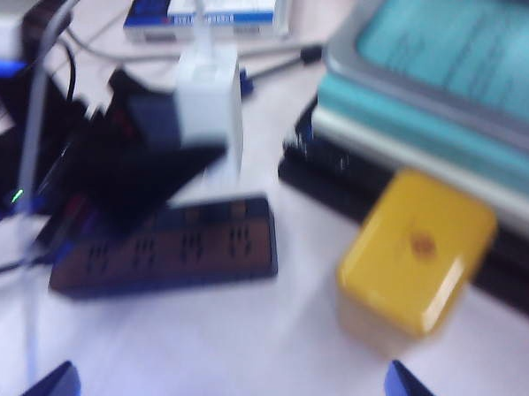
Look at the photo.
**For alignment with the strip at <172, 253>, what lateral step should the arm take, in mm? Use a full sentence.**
The lateral shift required before the jaws line up with the strip at <172, 253> is 79 mm to the left.

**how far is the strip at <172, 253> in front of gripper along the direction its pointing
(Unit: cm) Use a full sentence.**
The fingertips would draw even with the strip at <172, 253> after a forward move of 21.3 cm.

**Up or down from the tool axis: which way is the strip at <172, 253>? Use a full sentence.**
For pointing at the strip at <172, 253>, the required vertical shift in gripper coordinates is down.

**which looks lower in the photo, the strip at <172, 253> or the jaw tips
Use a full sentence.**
The jaw tips are lower in the photo.

